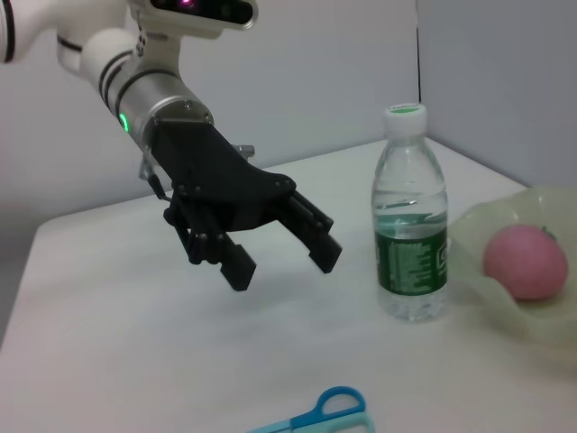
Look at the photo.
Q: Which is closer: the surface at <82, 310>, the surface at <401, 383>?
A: surface at <401, 383>
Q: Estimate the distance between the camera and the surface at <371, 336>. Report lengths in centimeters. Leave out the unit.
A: 45.6
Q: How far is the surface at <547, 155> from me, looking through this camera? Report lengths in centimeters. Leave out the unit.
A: 62.2
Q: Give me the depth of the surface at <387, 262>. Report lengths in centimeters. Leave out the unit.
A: 44.7
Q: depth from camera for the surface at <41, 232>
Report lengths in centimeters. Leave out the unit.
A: 74.3
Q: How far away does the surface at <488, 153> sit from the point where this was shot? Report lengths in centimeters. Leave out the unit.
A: 73.5
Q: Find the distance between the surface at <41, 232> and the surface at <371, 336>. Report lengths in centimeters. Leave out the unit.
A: 50.3
